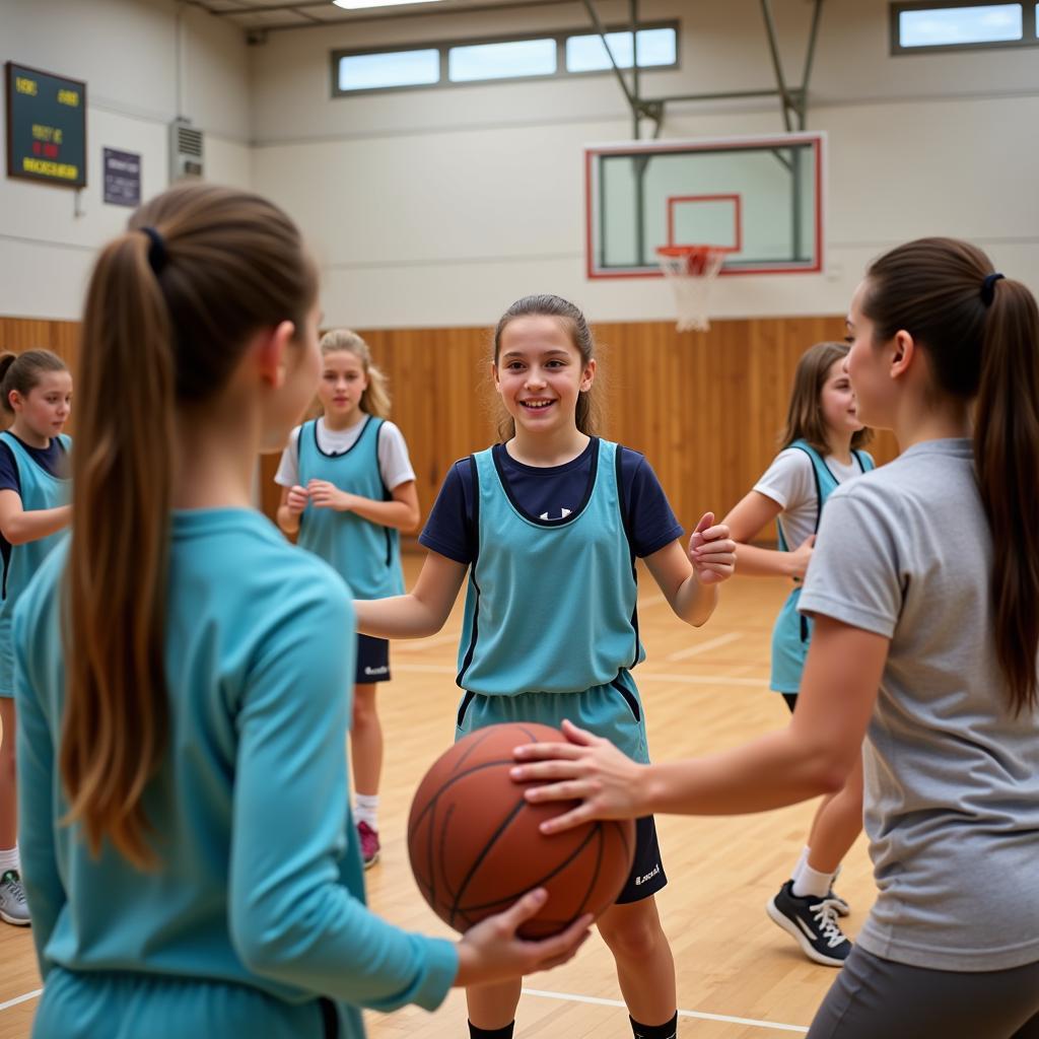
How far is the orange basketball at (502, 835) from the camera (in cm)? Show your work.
Edges: (406, 832), (634, 832)
Physical span ≈ 27.8 cm
Apparent span = 634 - 406 = 228 px
Focal length ≈ 1360 px
Depth = focal length · physical span / apparent span = 1360 · 27.8 / 228 = 165.8 cm
